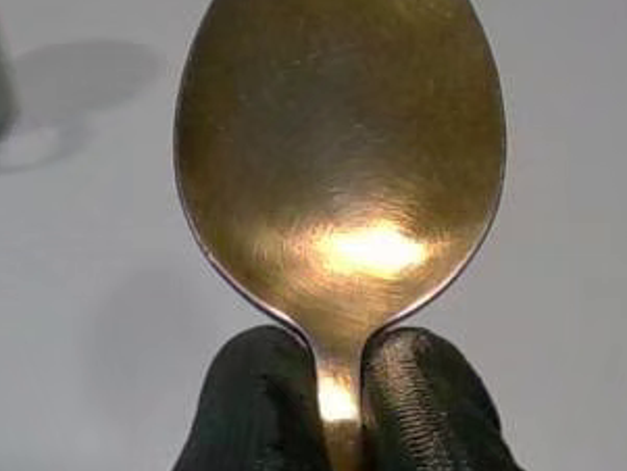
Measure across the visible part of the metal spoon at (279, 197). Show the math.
Physical size ≈ 4.1 cm
Endpoints: (176, 158), (461, 266)
Size in pixels = √((461 - 176)² + (266 - 158)²) = 305 px
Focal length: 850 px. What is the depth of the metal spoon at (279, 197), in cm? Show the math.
Depth = focal length · physical size / size in pixels = 850 · 4.1 / 305 = 11.4 cm
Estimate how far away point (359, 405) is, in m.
0.100
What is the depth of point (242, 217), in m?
0.113
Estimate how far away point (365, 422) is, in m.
0.091
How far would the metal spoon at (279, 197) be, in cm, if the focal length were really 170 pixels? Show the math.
Depth = focal length · physical size / size in pixels = 170 · 4.1 / 305 = 2.3 cm
